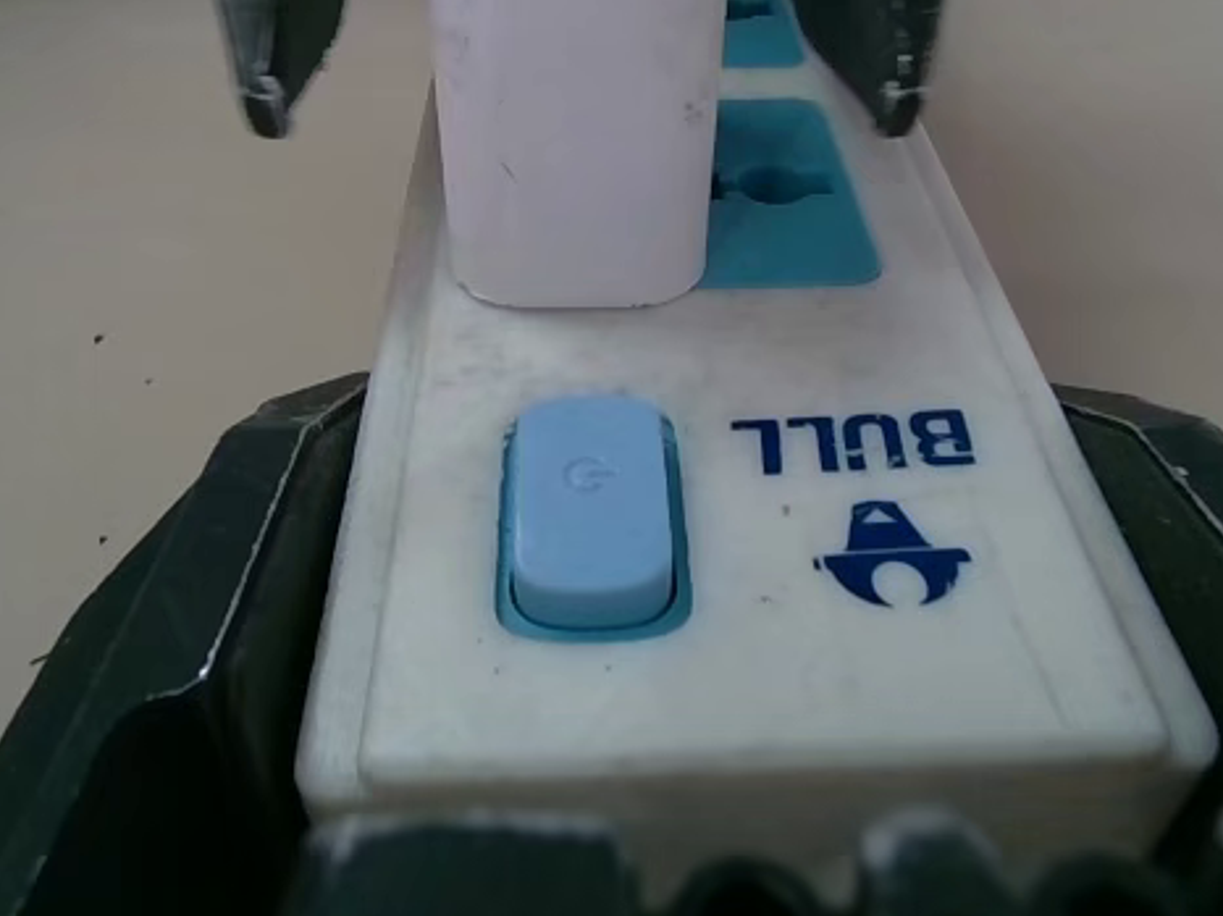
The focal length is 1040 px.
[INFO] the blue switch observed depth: 70 mm.
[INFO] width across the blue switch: 12 mm.
